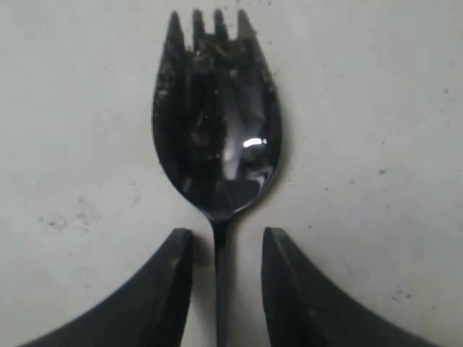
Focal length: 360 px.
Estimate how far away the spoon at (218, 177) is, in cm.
11.1
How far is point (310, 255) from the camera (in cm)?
12.2
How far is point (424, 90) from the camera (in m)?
0.102
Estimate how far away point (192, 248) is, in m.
0.115
